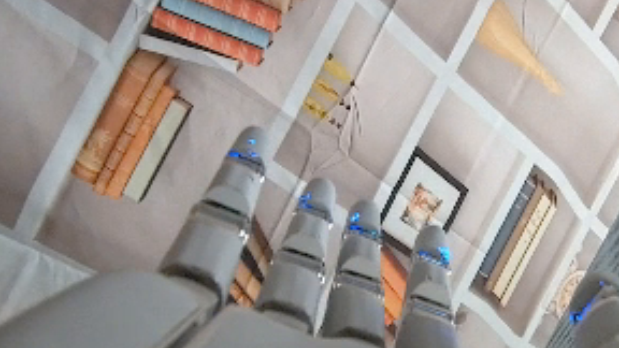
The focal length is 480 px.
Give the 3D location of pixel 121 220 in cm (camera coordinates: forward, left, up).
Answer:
(50.2, 17.9, -4.5)

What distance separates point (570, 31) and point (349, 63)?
31.2 cm

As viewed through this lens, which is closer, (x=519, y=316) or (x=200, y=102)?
(x=200, y=102)

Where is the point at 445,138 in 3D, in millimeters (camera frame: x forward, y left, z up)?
(580, -172, 40)

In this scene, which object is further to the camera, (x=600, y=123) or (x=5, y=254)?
(x=600, y=123)

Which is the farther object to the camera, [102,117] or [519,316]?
[519,316]

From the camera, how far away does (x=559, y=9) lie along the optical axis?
598 mm

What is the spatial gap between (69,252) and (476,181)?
0.457 meters

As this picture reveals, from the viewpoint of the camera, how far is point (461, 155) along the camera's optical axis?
0.587 m

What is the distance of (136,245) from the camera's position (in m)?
0.507

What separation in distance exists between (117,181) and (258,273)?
164 mm

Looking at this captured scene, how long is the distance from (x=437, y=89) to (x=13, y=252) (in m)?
0.460

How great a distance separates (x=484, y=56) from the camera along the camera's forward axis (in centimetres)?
58.0

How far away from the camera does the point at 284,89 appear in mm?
528

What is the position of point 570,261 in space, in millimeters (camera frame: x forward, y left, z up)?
(652, -390, -119)

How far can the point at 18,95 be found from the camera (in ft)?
1.551

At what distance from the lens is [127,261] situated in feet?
1.656

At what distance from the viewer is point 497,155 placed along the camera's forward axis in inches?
23.62

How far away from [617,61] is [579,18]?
9.0 centimetres

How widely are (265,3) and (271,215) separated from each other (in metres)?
0.202

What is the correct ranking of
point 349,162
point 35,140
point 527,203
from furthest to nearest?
point 527,203 → point 349,162 → point 35,140

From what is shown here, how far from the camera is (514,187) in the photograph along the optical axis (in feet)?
2.008

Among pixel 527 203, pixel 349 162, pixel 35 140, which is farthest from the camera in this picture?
pixel 527 203
